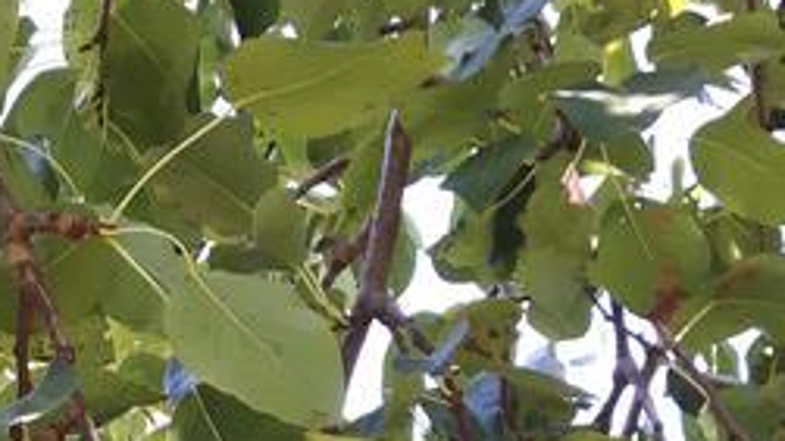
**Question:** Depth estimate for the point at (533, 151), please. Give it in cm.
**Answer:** 128.1

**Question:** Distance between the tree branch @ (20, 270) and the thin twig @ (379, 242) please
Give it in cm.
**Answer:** 29.0

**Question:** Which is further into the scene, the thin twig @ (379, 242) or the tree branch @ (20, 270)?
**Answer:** thin twig

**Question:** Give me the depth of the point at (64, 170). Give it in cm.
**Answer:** 118.1

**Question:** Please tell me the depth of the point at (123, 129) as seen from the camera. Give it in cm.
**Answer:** 118.6

